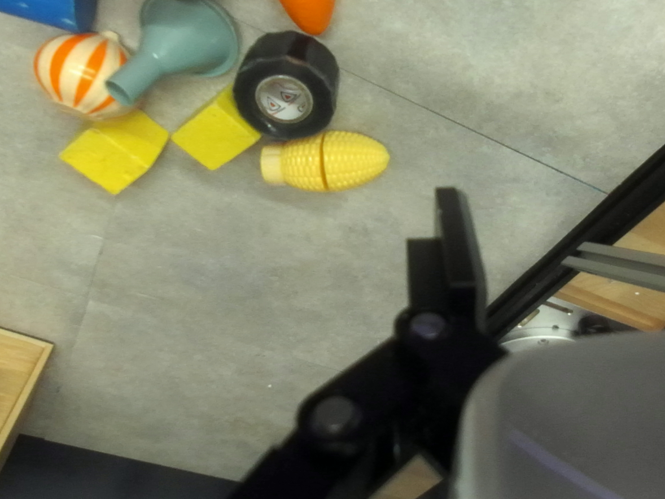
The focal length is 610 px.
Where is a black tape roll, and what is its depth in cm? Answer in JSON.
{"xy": [261, 67], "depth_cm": 32.2}
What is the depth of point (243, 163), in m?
0.414
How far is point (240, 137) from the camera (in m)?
0.355
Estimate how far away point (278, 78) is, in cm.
32.7
